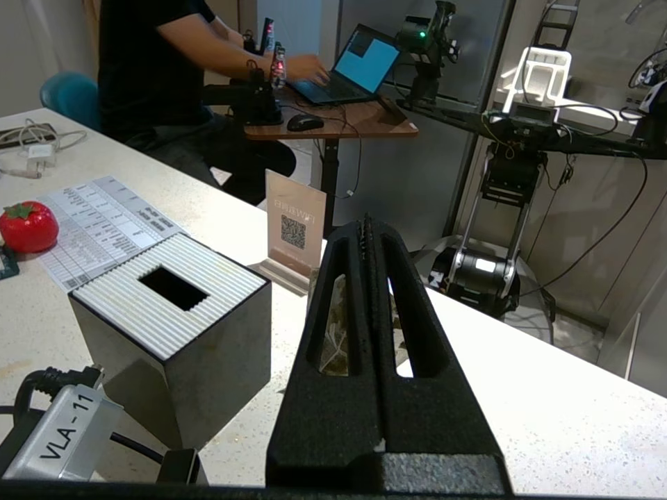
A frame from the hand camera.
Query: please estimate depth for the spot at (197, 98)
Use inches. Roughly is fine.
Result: Approx. 57in
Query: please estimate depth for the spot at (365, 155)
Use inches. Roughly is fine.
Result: Approx. 72in
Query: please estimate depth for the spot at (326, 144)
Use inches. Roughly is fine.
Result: Approx. 63in
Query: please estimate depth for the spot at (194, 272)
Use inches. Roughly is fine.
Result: Approx. 18in
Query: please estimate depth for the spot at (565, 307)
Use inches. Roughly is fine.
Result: Approx. 71in
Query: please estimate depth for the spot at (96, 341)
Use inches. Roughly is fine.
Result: Approx. 17in
